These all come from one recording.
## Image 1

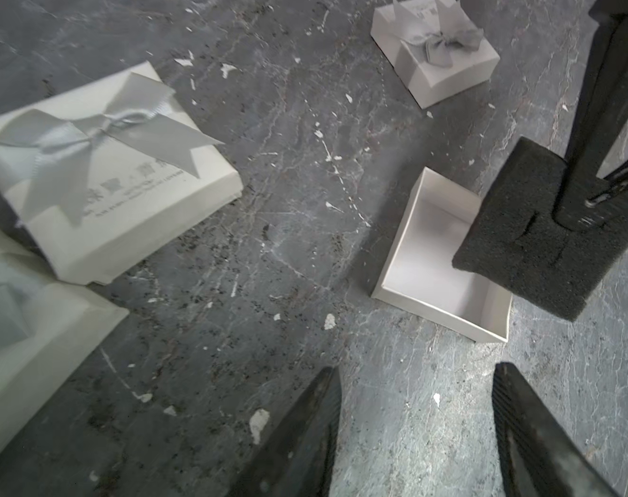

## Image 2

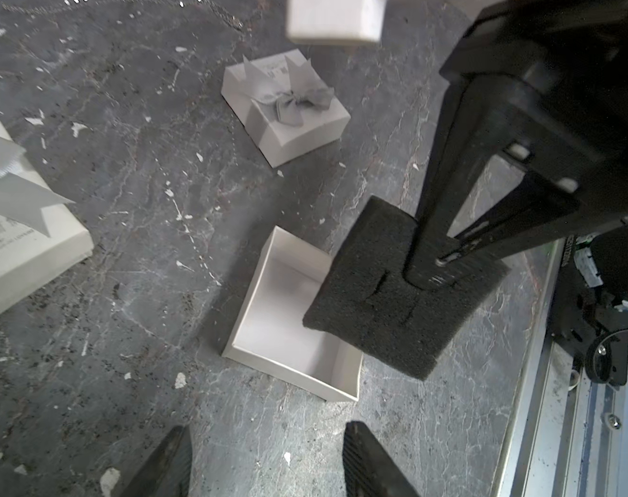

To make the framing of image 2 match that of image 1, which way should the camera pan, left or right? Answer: left
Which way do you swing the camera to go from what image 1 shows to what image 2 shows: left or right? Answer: right
